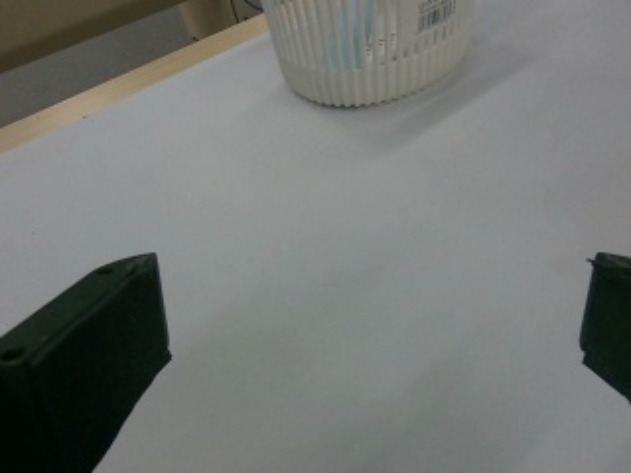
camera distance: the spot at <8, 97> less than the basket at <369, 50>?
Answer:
no
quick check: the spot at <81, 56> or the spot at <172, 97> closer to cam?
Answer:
the spot at <172, 97>
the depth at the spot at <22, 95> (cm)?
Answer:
205.5 centimetres
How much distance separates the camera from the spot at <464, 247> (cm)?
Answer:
21.2 centimetres
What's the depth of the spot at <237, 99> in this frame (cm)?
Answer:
34.4 centimetres
